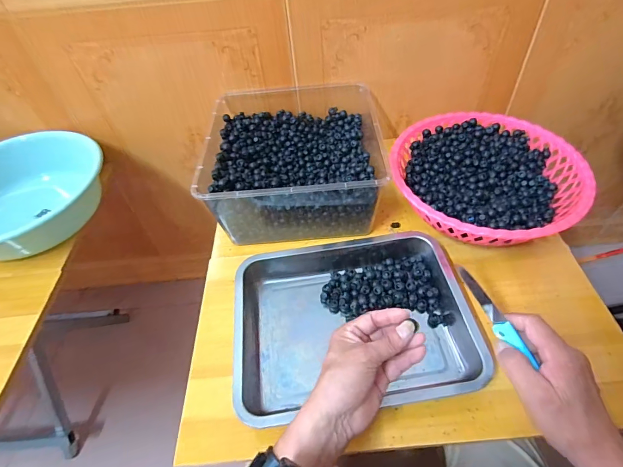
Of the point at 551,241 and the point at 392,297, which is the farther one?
the point at 551,241

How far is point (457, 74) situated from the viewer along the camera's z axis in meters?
0.702

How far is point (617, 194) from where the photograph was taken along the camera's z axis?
956mm

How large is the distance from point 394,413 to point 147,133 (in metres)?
0.701

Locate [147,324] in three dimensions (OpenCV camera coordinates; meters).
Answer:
(-0.477, 0.262, 1.085)

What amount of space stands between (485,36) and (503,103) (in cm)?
14.8

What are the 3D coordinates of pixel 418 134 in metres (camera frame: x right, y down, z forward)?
(0.201, -0.185, 0.662)

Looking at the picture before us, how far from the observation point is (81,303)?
0.929m

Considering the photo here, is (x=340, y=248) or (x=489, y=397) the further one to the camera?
(x=340, y=248)

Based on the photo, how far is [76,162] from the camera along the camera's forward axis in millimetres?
751

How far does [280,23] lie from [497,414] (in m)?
0.672

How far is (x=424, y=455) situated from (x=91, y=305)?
86.7 centimetres

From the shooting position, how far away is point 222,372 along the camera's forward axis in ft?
1.699

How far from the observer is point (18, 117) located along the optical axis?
2.394 ft

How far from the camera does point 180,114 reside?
742mm

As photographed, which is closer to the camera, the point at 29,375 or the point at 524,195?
the point at 524,195

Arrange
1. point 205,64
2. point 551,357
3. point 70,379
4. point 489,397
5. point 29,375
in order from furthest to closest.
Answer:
point 70,379
point 29,375
point 205,64
point 489,397
point 551,357

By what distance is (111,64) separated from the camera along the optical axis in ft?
2.169

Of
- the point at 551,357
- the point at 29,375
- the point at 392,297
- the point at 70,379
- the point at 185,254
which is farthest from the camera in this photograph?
the point at 185,254

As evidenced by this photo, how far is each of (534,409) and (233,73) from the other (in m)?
0.678

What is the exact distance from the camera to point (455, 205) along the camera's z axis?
22.43 inches

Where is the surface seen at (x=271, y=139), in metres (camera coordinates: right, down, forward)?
(-0.079, -0.187, 0.712)

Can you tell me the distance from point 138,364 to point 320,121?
0.844 meters
